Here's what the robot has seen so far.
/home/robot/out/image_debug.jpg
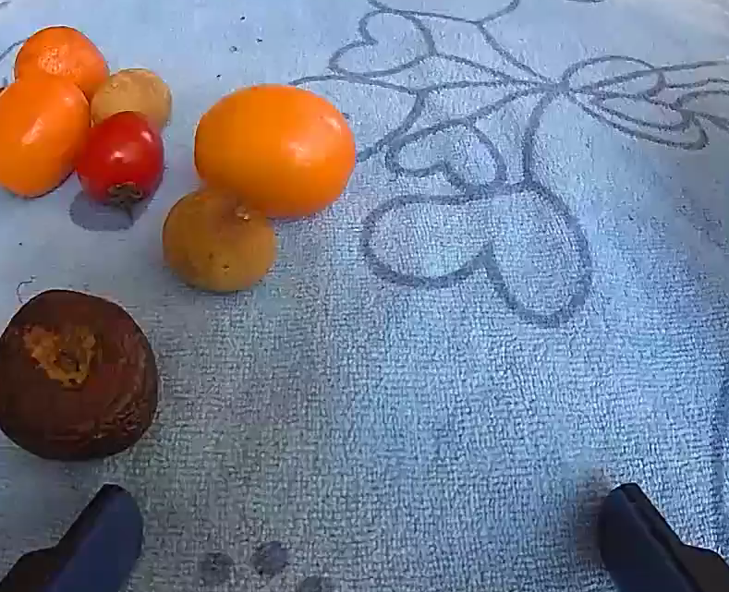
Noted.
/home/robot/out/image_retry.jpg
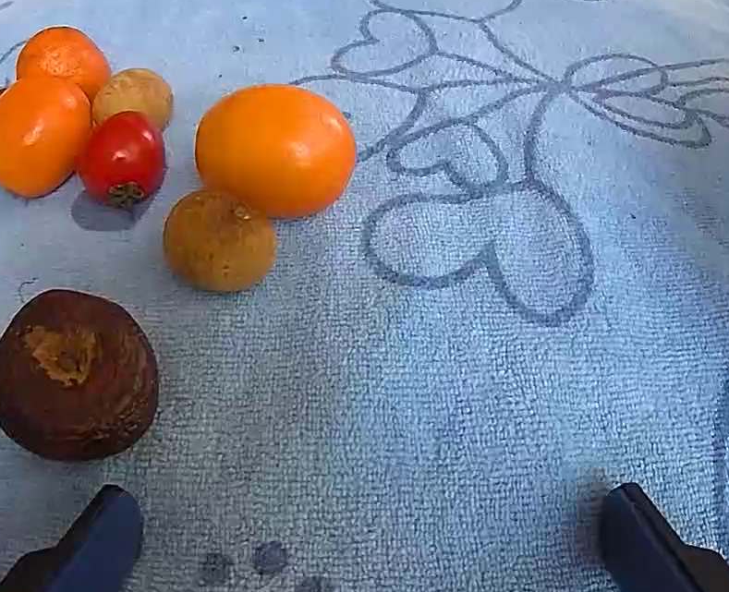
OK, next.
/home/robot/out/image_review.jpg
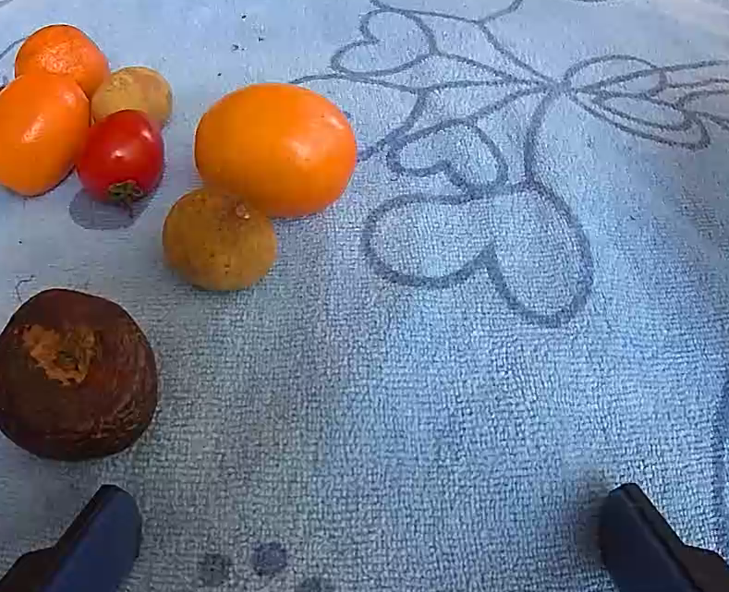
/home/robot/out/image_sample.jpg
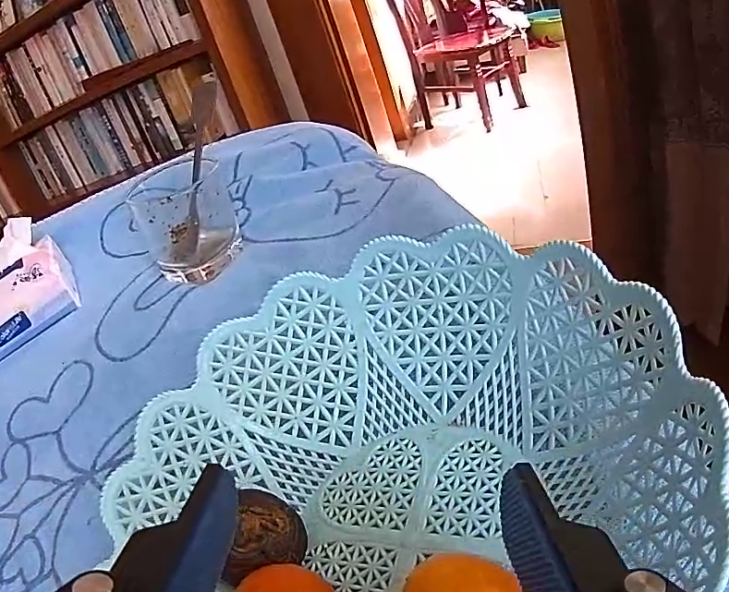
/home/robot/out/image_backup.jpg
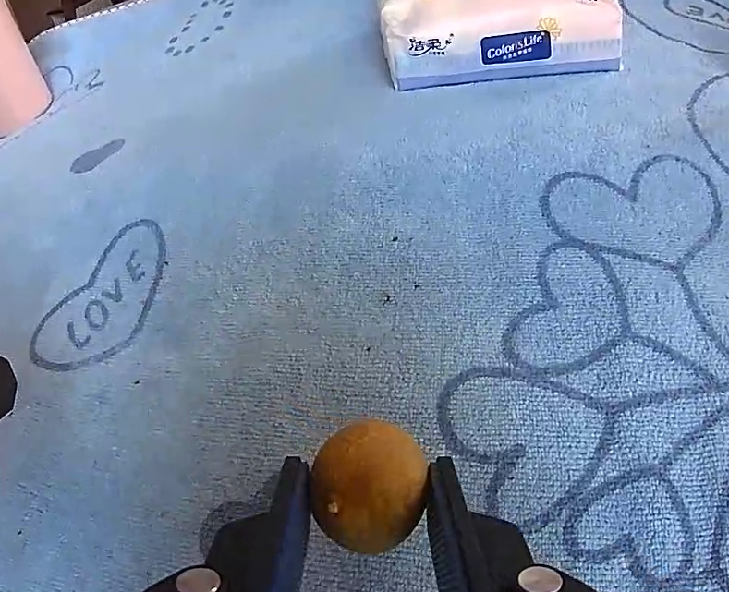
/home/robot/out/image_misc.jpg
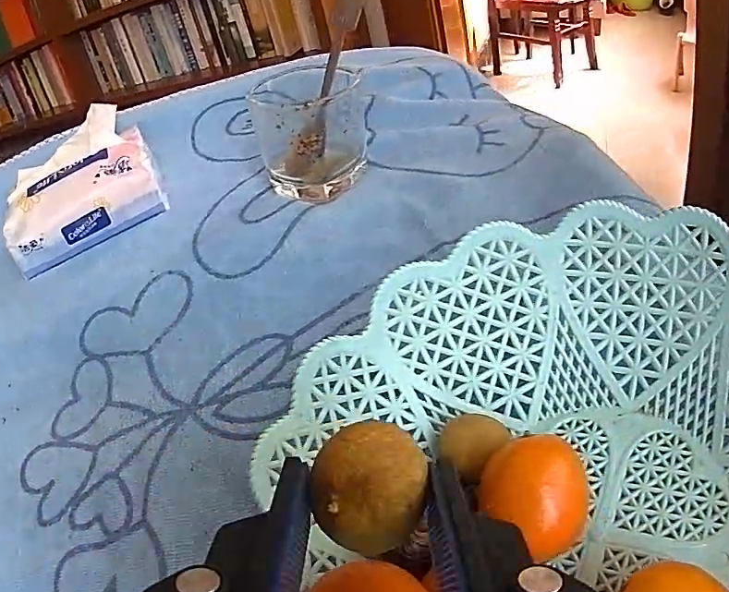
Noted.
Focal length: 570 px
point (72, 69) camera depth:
141.9 cm
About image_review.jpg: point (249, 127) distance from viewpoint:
13.4 cm
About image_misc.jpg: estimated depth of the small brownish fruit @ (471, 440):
18.7 cm
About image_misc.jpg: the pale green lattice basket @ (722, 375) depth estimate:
17.5 cm
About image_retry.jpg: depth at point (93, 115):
16.4 cm
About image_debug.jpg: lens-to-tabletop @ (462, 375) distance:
12.4 cm
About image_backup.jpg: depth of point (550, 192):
20.9 cm
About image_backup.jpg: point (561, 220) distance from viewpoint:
19.9 cm
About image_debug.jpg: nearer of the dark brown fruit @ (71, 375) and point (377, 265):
the dark brown fruit @ (71, 375)
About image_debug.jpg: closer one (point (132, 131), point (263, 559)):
point (263, 559)
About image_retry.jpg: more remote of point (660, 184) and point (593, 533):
point (660, 184)
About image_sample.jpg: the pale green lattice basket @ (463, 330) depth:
22.3 cm
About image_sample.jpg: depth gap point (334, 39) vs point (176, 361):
98.6 cm
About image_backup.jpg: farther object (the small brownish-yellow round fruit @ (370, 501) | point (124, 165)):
point (124, 165)
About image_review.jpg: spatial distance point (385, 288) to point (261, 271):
3.0 cm
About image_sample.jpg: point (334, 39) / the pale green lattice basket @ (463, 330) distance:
127.7 cm
